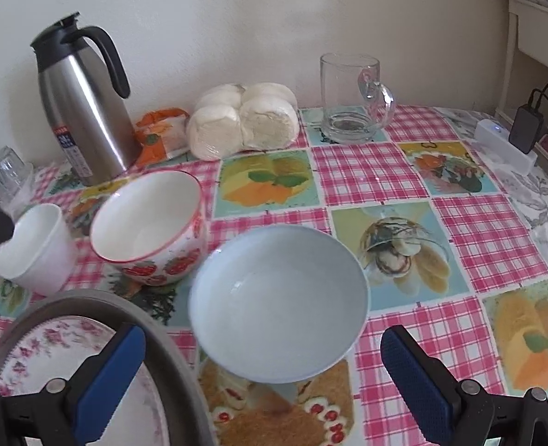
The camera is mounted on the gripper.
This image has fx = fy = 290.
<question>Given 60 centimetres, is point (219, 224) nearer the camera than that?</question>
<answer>Yes.</answer>
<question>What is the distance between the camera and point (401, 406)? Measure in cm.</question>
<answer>Approximately 15.6 centimetres.</answer>
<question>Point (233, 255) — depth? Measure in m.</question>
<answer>Approximately 0.205 metres.</answer>
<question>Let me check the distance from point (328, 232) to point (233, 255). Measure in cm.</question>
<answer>Around 10.9 centimetres.</answer>
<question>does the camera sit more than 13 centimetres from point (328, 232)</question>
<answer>Yes.</answer>
